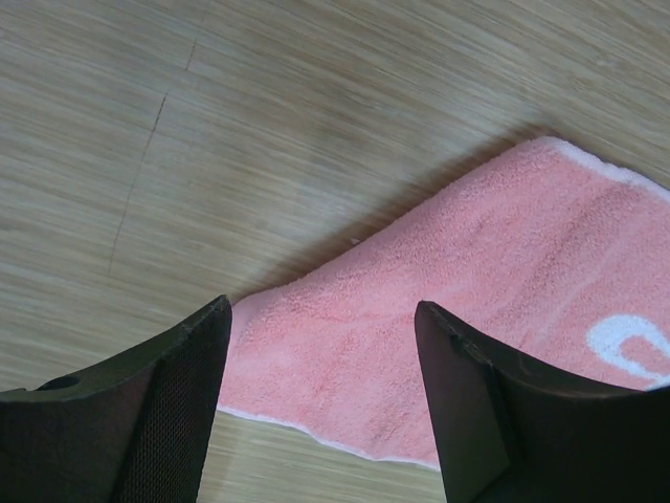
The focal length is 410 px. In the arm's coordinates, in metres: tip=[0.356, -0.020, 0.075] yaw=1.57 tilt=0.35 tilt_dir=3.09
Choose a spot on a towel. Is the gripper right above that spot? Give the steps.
Towel: pixel (542, 246)
Where the gripper would land: (325, 229)
Error right in the image ≈ 0.111 m
Error up in the image ≈ -0.010 m
Image right, in the arm's axes = (cos(yaw), sin(yaw)) = (cos(1.57), sin(1.57)) = (0.001, 1.000)
Image up, in the arm's axes = (-sin(yaw), cos(yaw)) = (-1.000, 0.001)
Move = error right * image right + error up * image up = 0.111 * (0.001, 1.000) + (-0.010) * (-1.000, 0.001) = (0.010, 0.111) m
Target = tip + move = (0.356, -0.020) + (0.010, 0.111) = (0.366, 0.091) m
Length of the move = sqrt(0.010^2 + 0.111^2) = 0.111 m
Lined up (within 0.02 m)? 0.111 >= 0.02, so no
